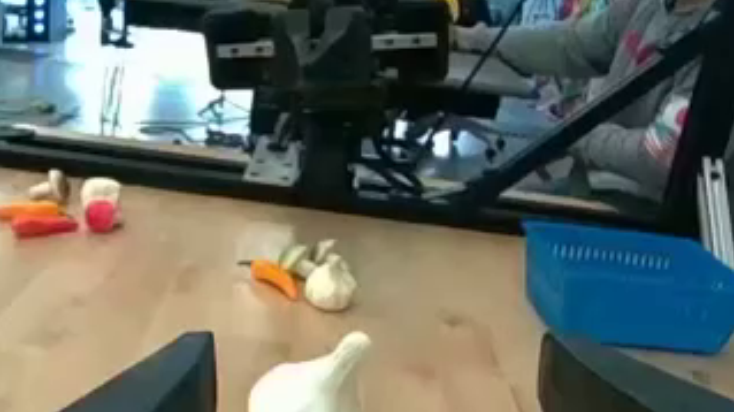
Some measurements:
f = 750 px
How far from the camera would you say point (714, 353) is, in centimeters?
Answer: 56.2 centimeters.
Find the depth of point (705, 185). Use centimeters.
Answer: 74.9 centimeters.
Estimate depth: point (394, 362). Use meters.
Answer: 0.483 meters.
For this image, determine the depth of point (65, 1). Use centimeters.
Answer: 470.2 centimeters.
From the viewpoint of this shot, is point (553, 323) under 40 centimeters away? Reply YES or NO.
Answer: NO.
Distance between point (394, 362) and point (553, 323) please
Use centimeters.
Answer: 13.9 centimeters.
